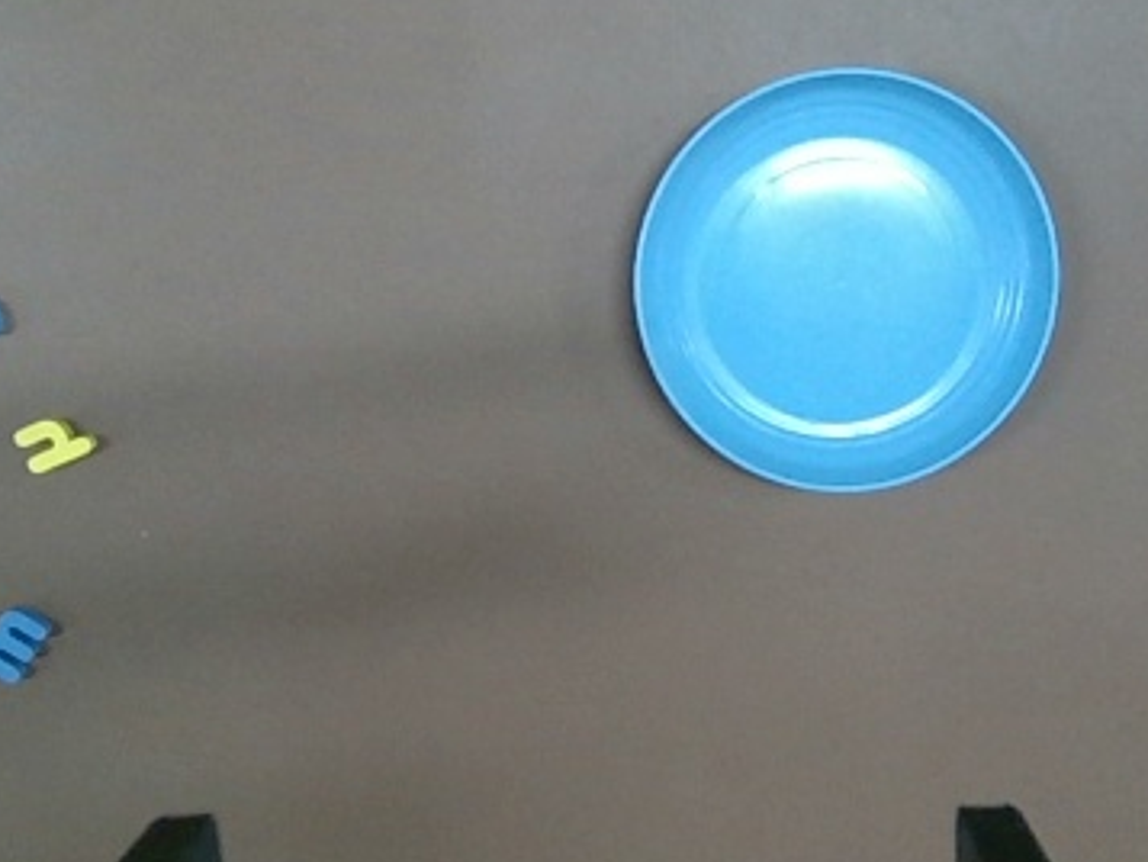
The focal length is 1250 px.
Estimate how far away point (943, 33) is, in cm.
58.0
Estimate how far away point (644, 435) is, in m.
0.61
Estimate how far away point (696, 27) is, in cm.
57.8
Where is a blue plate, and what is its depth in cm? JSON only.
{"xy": [844, 265], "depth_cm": 59.4}
